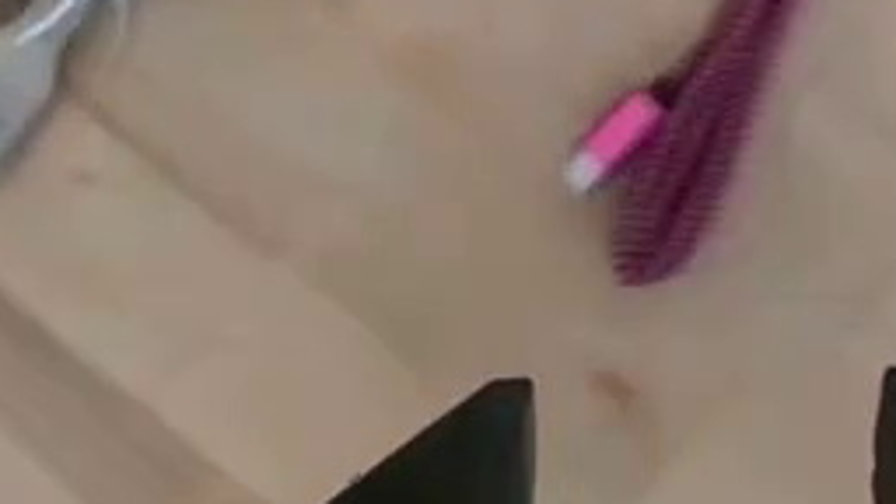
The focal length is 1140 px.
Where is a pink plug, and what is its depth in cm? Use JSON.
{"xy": [628, 124], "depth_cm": 23.6}
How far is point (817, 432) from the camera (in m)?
0.256
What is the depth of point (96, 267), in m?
0.253
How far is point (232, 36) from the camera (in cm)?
24.7
